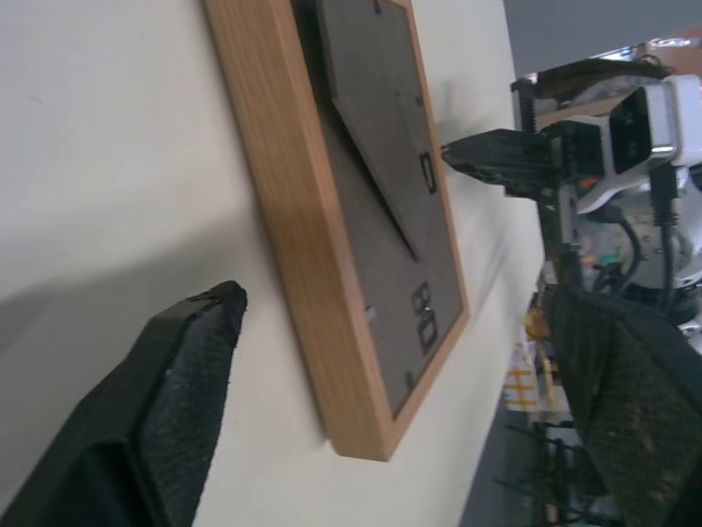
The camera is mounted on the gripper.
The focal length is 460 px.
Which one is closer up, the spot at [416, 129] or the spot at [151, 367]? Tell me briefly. Going with the spot at [151, 367].
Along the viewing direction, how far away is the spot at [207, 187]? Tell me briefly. Estimated at 13.3 cm.
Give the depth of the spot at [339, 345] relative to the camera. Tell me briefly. Its depth is about 14.8 cm.
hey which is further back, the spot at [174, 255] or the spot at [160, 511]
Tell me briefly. The spot at [174, 255] is the more distant one.
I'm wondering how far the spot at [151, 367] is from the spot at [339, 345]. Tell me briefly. Just about 8.6 cm.
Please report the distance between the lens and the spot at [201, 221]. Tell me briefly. The spot at [201, 221] sits about 13.0 cm away.
